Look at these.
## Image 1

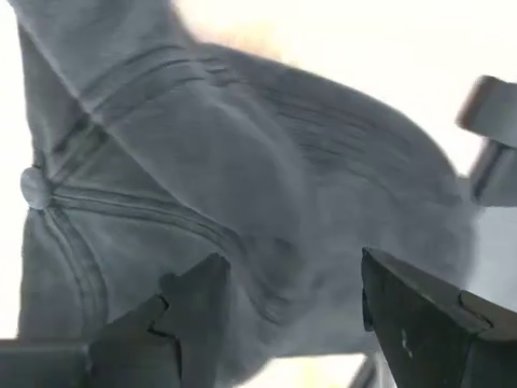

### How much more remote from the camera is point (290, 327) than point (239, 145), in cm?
4 cm

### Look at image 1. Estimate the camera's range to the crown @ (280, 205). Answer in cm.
16 cm

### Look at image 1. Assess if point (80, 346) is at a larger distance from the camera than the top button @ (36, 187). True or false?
False

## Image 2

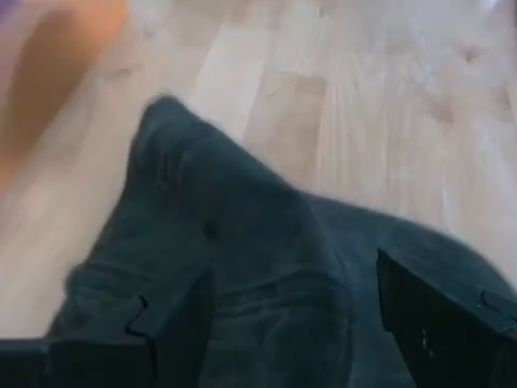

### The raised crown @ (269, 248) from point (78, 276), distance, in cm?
9 cm

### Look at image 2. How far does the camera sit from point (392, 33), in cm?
30 cm

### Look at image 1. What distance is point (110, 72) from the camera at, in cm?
13 cm

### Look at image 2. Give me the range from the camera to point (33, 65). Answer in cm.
20 cm

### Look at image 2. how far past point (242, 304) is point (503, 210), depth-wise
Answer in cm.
5 cm

